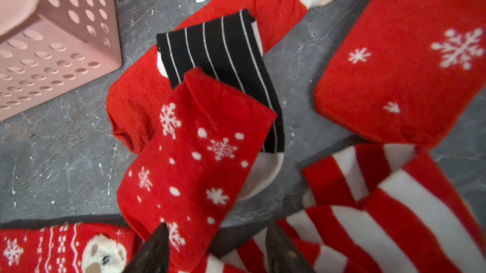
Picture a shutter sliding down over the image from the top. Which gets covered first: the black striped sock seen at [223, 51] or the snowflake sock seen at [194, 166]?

the black striped sock

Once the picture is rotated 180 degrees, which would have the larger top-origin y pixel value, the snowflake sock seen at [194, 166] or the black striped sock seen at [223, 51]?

the black striped sock

